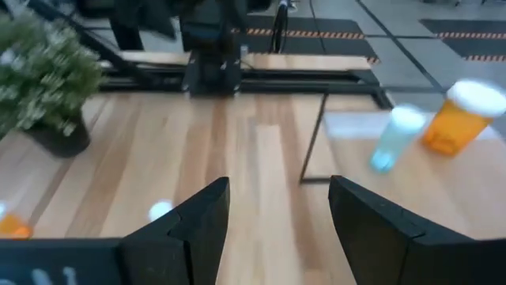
**Question:** fingertips to the orange bottle at (475, 103), forward component along the tool axis only?
**Answer:** 12.6 cm

**Question:** The gripper should point straight at the orange bottle at (475, 103). How far must it move in each in-plane direction?
**Answer:** right by 18.3 cm, up by 1.1 cm

